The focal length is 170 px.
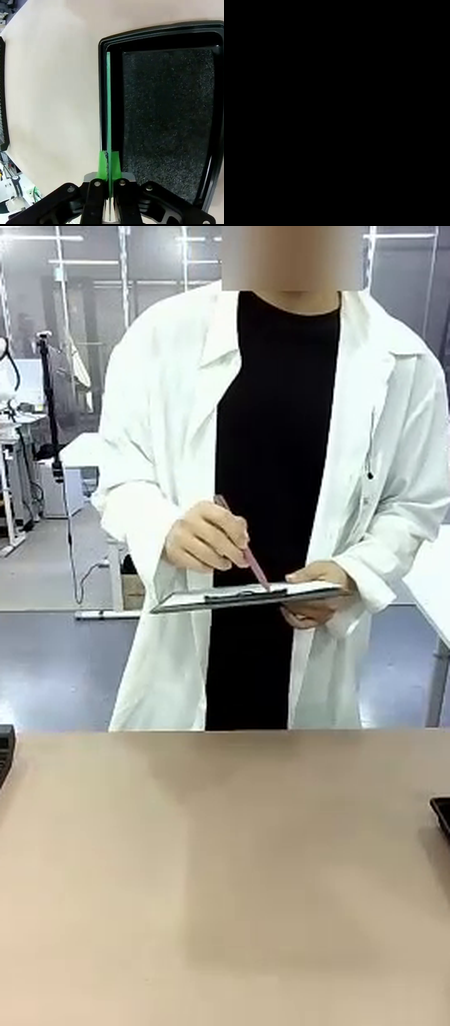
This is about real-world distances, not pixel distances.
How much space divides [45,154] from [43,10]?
348 millimetres

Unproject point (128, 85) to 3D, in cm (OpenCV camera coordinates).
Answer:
(1.9, -3.1, 19.2)

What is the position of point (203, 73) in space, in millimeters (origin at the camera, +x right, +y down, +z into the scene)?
(82, -34, 132)

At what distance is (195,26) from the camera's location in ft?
0.37

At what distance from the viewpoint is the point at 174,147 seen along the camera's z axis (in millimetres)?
160

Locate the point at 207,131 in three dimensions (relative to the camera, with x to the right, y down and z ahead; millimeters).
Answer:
(87, 17, 136)

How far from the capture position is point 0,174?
1677 mm

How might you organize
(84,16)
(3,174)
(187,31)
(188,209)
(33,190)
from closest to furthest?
(188,209) → (187,31) → (84,16) → (33,190) → (3,174)

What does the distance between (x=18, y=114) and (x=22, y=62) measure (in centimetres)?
17.0

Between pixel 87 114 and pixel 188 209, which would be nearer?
pixel 188 209

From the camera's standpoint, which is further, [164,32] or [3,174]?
[3,174]

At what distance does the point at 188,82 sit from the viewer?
0.471ft

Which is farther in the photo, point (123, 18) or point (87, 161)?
point (87, 161)

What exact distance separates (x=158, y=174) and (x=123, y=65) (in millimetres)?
131

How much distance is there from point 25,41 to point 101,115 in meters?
0.36

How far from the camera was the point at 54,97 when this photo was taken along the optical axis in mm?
316

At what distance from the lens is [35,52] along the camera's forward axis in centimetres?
35.7

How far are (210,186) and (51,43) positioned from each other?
34.6 centimetres

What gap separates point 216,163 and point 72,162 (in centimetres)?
25.5

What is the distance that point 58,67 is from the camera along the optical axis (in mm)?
294

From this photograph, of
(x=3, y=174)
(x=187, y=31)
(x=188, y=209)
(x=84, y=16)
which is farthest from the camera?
(x=3, y=174)

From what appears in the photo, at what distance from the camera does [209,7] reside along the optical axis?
0.398 ft

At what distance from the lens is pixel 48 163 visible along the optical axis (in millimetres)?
381
